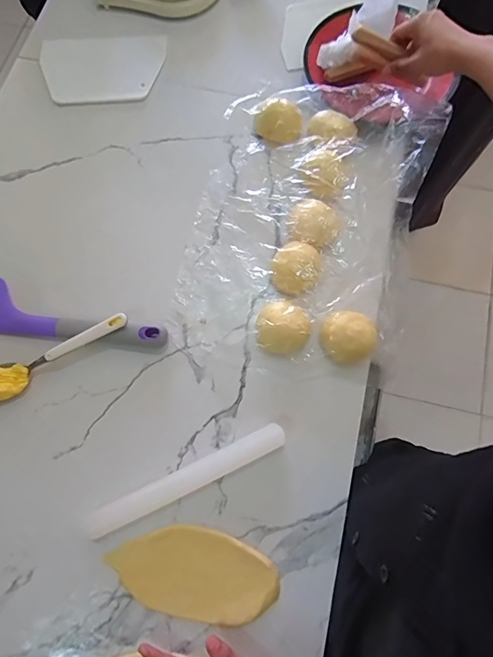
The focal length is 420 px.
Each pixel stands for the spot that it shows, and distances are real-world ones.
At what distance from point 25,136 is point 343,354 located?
53.8 centimetres

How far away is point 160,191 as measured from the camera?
55.9 cm

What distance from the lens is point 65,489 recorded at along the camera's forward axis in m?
0.455

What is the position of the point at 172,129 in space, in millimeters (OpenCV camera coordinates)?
(-106, -283, 589)

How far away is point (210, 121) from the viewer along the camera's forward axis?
0.591 meters

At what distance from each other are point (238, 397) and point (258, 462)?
7.6 cm

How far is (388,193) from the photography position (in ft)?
1.554

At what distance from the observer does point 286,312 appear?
0.468 m

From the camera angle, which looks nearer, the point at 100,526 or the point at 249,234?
the point at 100,526

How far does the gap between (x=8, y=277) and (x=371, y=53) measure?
0.548 meters

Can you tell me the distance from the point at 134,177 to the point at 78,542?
0.451 metres

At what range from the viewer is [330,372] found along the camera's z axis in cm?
48.5

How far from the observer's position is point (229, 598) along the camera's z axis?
41.8cm

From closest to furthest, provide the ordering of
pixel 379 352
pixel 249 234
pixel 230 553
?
pixel 230 553, pixel 249 234, pixel 379 352

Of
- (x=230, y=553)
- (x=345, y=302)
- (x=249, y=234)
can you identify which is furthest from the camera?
(x=249, y=234)

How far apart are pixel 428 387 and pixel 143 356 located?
43.04 inches

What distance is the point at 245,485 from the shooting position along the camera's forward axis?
1.499ft

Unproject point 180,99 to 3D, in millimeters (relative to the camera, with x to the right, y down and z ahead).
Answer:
(-96, -333, 601)

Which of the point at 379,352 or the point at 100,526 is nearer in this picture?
the point at 100,526

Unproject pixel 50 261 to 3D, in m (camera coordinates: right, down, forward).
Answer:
(-0.249, -0.086, 0.526)

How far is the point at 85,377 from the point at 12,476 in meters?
0.130

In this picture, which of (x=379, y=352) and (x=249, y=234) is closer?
(x=249, y=234)

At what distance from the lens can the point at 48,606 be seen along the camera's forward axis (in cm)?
42.4
